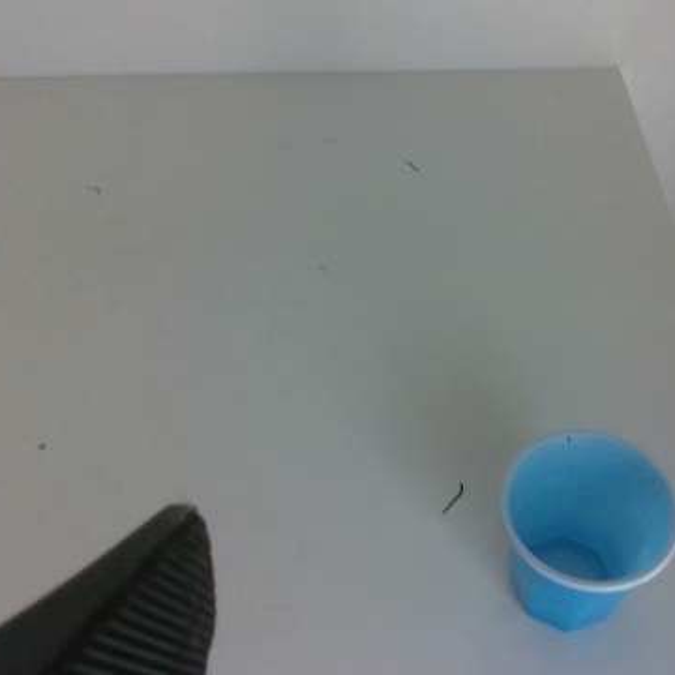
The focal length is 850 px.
Exercise: find the lateral displacement from the fingertips to the blue cup. [cm] Return JSON. Use signs: + is right. Answer: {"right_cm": 6.8}
How far forward until the jaws are level with the blue cup, in cm? Return JSON. Answer: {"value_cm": 23.4}
